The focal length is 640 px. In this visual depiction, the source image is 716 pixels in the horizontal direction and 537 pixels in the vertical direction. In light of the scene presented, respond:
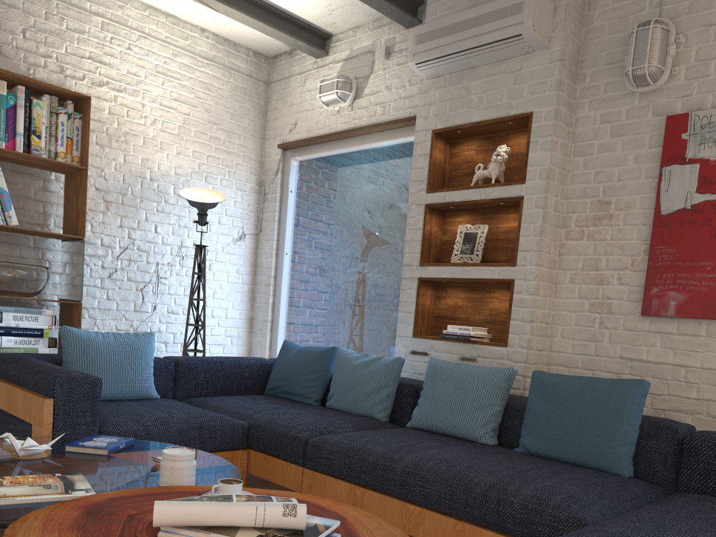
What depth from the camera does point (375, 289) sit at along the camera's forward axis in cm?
464

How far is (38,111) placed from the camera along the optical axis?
4042 millimetres

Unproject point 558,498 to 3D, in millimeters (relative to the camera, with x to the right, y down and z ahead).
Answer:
(699, 794, 2133)

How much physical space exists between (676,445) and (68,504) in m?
2.29

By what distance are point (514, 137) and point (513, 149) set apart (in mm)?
66

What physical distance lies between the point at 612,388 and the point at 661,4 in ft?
6.32

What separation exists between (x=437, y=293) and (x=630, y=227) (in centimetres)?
124

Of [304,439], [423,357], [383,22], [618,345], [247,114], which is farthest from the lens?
[247,114]

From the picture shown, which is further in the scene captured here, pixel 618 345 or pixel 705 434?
pixel 618 345

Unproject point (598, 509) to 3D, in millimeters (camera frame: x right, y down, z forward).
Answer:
(835, 826, 2118)

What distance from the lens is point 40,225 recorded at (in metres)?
4.35

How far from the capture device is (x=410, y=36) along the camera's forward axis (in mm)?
4033

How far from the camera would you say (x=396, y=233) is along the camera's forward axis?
4568 millimetres

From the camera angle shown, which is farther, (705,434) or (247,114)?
(247,114)

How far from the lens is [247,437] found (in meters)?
3.29

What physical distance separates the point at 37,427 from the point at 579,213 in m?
2.83

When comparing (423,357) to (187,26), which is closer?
(423,357)

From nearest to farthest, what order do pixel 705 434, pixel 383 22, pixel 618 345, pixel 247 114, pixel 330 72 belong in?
pixel 705 434
pixel 618 345
pixel 383 22
pixel 330 72
pixel 247 114

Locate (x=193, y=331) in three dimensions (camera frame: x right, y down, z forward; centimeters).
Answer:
(-122, 46, 477)

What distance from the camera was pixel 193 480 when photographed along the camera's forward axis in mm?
1909

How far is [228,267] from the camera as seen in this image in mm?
5350

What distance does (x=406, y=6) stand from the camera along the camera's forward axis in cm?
447

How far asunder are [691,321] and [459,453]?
129 cm
